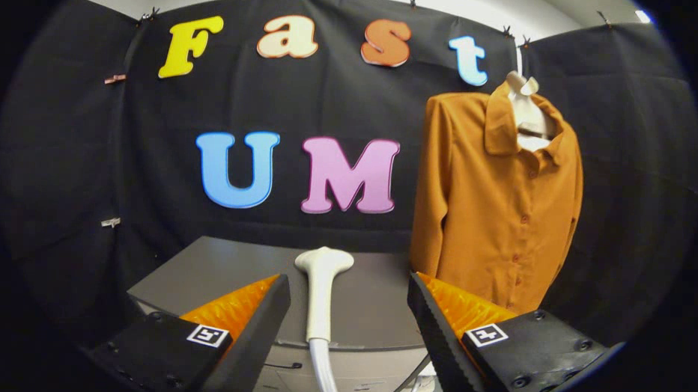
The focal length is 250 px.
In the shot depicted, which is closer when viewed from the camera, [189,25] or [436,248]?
[436,248]

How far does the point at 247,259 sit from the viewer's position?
1.646 feet

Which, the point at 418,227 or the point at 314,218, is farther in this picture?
the point at 314,218

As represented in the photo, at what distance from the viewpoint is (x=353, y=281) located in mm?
460

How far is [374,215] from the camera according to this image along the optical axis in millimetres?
962

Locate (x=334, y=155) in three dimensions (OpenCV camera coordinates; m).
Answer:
(-0.054, -0.168, 0.887)

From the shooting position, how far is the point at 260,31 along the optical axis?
2.298 feet

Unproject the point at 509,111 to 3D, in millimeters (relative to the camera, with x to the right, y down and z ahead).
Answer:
(288, -167, 344)

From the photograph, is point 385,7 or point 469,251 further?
point 385,7

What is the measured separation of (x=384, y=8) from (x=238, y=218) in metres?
1.200

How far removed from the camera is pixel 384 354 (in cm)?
26.2

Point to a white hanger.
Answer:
[526,104]

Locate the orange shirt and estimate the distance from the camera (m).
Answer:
[496,197], 0.393 m

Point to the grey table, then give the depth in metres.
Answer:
[197, 273], 0.409 metres

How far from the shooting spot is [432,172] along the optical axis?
1.297 ft

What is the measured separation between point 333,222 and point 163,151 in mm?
769

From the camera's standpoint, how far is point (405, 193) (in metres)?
0.963

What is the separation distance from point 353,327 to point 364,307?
58mm

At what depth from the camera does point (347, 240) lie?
0.965 meters

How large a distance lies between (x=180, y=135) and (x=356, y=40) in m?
0.821
